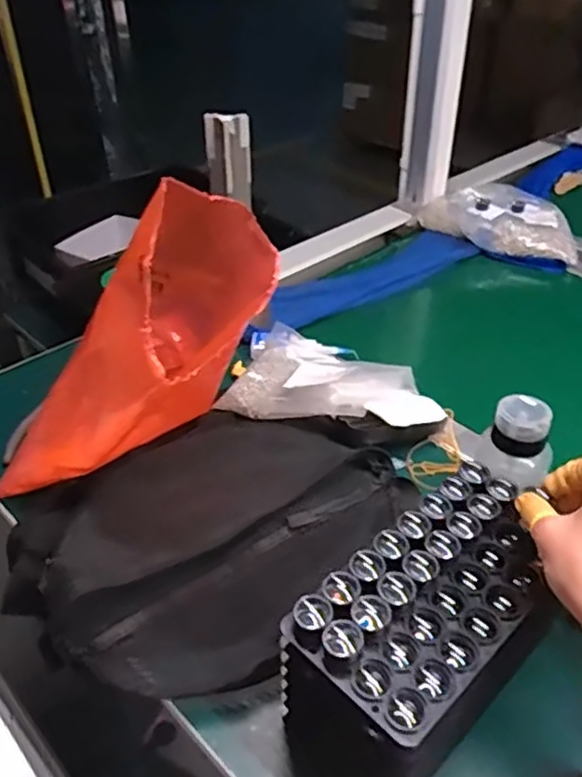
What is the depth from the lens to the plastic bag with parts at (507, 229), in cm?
105.3
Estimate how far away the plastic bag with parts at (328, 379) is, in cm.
70.0
